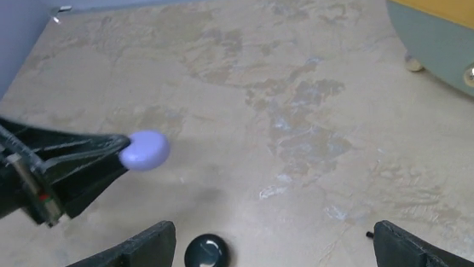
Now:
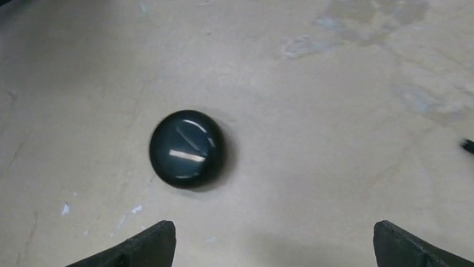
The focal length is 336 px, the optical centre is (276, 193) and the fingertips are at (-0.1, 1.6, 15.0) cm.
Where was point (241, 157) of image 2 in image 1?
[239, 259]
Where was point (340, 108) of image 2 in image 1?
[295, 223]
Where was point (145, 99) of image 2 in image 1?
[181, 230]
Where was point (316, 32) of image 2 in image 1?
[278, 183]
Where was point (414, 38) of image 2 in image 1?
[332, 179]
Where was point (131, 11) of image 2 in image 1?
[175, 183]
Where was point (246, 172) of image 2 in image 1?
out of view
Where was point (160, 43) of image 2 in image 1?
[191, 198]
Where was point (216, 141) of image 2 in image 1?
[223, 250]
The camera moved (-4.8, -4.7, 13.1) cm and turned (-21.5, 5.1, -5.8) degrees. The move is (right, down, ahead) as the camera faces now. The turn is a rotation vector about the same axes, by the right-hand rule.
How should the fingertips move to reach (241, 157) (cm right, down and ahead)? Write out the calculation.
Same point in image 1: (239, 259)
Lens distortion: small
With the camera's turn undone = (239, 259) rotated by (21.5, -5.1, 5.8) degrees = (208, 126)
Disparity in x = 208 - 241 = -33 px
Pixels from centre = 208 - 276 = -68 px
Depth = (focal length × move right - pixels from centre × move ahead) / disparity = (336 × (-4.8) - (-68) × 13.1) / (-33) = (-1612.8 - (-890.8)) / (-33) = -722 / (-33) = 21.9 cm
Right of the camera = (x - centre x) × depth / focal length = (241 - 276) × 21.9 / 336 = -2.3 cm
Down from the camera = (y - centre y) × depth / focal length = (157 - 193) × 21.9 / 336 = -2.3 cm
From the fingertips = (right, down, depth) - fingertips = (-2.3, -2.3, 21.9) - (-0.1, 1.6, 15.0) = (-2.2, -3.9, 6.9) cm
If I closed now, would that point be between the fingertips? no
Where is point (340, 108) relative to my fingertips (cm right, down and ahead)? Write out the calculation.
Same point in image 1: (295, 223)
Lens distortion: small
With the camera's turn undone = (295, 223) rotated by (21.5, -5.1, 5.8) degrees = (268, 95)
Disparity in x = 268 - 340 = -72 px
Pixels from centre = 268 - 276 = -8 px
Depth = (focal length × move right - pixels from centre × move ahead) / disparity = (336 × (-4.8) - (-8) × 13.1) / (-72) = (-1612.8 - (-104.8)) / (-72) = -1508 / (-72) = 20.9 cm
Right of the camera = (x - centre x) × depth / focal length = (340 - 276) × 20.9 / 336 = 4.0 cm
Down from the camera = (y - centre y) × depth / focal length = (108 - 193) × 20.9 / 336 = -5.3 cm
From the fingertips = (right, down, depth) - fingertips = (4.0, -5.3, 20.9) - (-0.1, 1.6, 15.0) = (4.1, -6.9, 5.9) cm
If I closed now, would that point be between the fingertips? no
